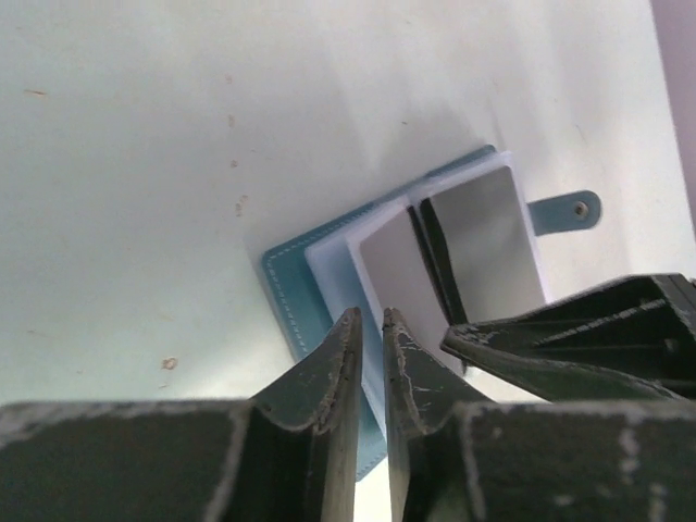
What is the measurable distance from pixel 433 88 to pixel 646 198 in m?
0.286

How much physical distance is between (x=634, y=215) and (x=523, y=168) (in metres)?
0.173

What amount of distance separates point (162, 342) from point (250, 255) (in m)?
0.041

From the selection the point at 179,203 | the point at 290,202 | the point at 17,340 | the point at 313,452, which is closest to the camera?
the point at 313,452

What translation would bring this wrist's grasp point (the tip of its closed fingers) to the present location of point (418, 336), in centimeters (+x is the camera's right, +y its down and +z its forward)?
(2.4, 1.6, 5.9)

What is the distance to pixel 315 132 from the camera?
0.189 metres

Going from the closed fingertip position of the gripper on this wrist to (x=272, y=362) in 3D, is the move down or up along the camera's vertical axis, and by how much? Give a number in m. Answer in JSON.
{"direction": "down", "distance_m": 0.019}

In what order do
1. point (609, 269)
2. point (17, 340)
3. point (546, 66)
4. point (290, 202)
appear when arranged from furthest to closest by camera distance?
point (609, 269), point (546, 66), point (290, 202), point (17, 340)

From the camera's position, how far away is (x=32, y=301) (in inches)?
5.18

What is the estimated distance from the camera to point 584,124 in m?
0.333

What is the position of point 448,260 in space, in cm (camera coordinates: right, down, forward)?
(4.7, 0.0, 21.7)

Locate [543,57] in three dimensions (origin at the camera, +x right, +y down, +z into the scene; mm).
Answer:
(129, -135, 300)

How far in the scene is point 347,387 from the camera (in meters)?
0.086

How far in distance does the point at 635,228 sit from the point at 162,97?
1.268 feet

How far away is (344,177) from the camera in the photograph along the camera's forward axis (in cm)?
19.7

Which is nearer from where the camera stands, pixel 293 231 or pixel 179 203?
pixel 179 203

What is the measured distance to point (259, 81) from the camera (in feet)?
0.574

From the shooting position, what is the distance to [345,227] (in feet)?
0.629

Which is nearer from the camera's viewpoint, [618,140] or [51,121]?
[51,121]

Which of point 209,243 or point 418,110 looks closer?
point 209,243

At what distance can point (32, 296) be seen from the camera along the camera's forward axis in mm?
132

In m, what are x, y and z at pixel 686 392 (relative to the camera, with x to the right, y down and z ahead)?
(0.090, 0.035, 0.118)

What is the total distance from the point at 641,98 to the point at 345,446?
45.6 cm

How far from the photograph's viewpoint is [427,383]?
8.5 centimetres

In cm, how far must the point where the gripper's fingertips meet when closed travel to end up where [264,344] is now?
4.6

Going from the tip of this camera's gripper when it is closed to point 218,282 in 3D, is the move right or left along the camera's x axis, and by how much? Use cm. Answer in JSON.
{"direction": "left", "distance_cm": 5.2}

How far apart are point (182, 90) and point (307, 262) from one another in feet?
0.243
